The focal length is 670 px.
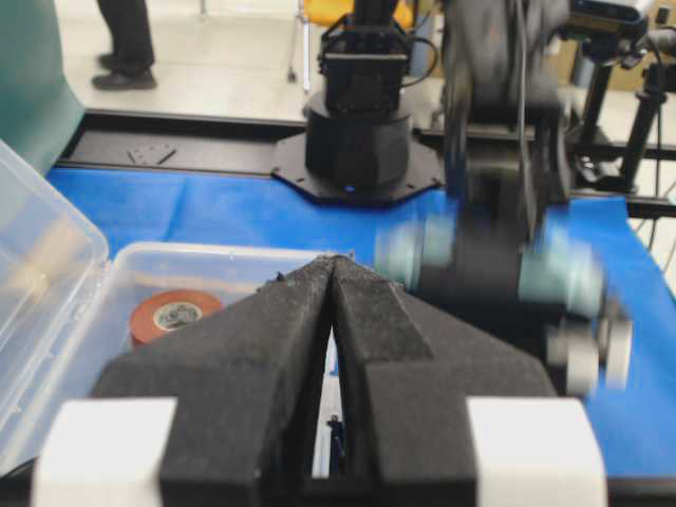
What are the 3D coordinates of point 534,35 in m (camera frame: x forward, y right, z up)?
(0.379, 0.118, 0.121)

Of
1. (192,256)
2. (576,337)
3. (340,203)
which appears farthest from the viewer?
(340,203)

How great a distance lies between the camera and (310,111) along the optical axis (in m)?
0.681

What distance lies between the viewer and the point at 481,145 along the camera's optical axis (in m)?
0.374

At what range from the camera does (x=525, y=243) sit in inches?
13.21

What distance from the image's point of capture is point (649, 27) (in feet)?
2.479

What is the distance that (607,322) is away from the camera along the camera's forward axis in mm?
313

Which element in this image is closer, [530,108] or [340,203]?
[530,108]

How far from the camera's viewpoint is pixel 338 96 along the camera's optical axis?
653 millimetres

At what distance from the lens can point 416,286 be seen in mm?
321

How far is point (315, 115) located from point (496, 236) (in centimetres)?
37.2

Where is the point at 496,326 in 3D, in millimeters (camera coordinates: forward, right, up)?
(319, 81, -37)

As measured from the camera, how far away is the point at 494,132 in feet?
1.240

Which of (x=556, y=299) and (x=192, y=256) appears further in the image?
(x=192, y=256)

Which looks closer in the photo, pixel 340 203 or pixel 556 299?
pixel 556 299

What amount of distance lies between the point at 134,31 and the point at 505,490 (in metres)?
3.089

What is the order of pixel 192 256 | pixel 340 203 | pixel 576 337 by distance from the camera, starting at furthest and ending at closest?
1. pixel 340 203
2. pixel 192 256
3. pixel 576 337

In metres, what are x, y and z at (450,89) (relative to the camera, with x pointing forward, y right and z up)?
(0.410, 0.076, 0.098)

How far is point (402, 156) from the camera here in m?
0.703

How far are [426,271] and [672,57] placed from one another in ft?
2.119

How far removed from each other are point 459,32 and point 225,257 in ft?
0.696

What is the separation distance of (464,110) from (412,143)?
1.273 feet

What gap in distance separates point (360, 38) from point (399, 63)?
0.044m
